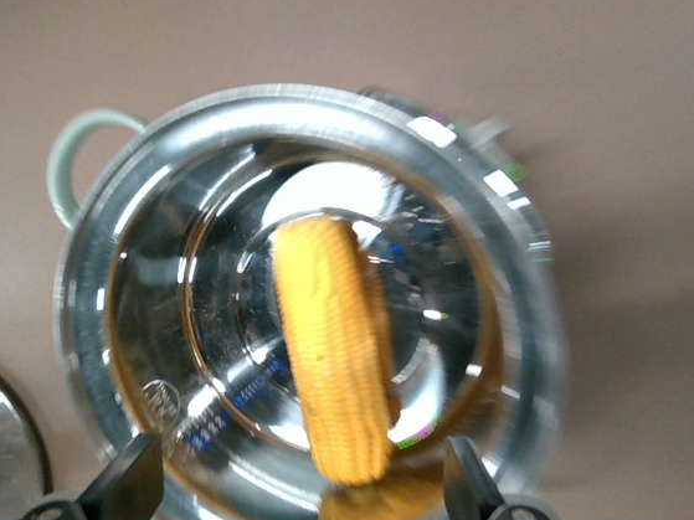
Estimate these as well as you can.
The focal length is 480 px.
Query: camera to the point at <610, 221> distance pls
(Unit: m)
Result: It's roughly 0.30 meters from the lens.
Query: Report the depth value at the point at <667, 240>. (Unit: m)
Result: The depth is 0.29 meters.
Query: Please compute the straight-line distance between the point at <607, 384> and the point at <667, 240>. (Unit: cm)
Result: Estimated: 10 centimeters.
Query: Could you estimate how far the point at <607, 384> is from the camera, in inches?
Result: Roughly 12 inches.
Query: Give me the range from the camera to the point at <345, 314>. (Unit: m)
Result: Somewhere near 0.22 meters.
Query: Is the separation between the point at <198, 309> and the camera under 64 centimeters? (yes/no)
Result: yes
